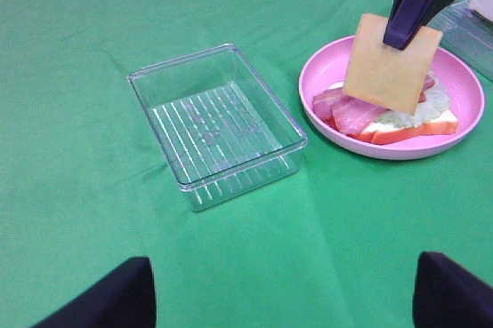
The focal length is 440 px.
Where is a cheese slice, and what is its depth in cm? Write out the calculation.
Location: (384, 74)
Edges: (351, 50), (426, 73)
Size in the image = √((426 − 351)² + (73 − 50)²) = 78 px
Actual size ≈ 7.9 cm
Depth = focal length × actual size / size in the image = 440 × 7.9 / 78 = 44.6 cm
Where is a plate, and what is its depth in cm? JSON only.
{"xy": [325, 68], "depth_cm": 56.1}
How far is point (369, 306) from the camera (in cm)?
37.1
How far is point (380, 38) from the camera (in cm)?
44.1
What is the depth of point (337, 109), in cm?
49.4
